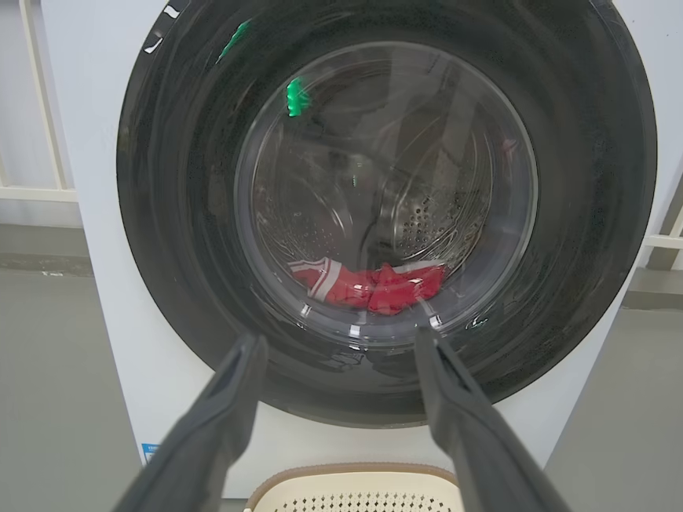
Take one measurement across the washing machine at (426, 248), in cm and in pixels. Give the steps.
Actual size ≈ 51.8 cm
Endpoints: (89, 248), (640, 248)
Size in pixels = 640 − 89 = 551 px
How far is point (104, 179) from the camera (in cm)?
34.4
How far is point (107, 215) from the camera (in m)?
0.358
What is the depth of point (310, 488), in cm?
48.6
